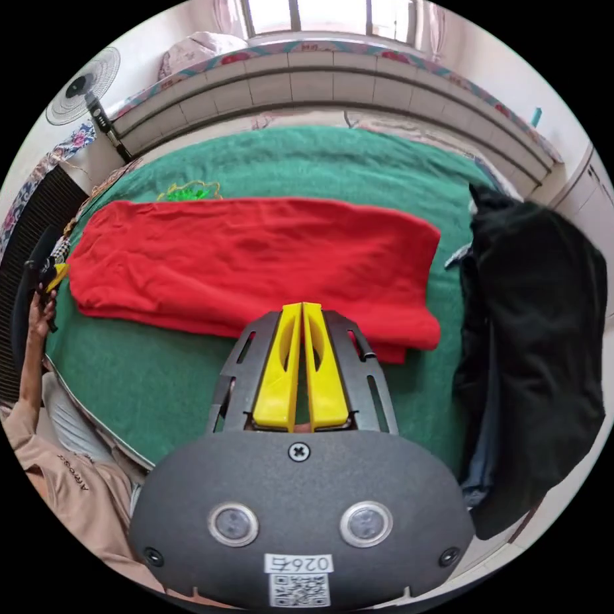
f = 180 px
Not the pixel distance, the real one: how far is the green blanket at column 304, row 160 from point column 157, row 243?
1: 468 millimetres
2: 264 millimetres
1: 468 millimetres
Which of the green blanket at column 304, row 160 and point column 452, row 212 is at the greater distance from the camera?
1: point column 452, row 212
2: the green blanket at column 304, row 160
2: the green blanket at column 304, row 160
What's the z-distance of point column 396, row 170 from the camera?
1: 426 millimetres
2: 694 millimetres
1: 426 millimetres
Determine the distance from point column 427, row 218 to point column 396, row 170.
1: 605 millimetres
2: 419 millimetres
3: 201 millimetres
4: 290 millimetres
3: 201 millimetres
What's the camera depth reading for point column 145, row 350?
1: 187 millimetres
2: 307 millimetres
2: 307 millimetres
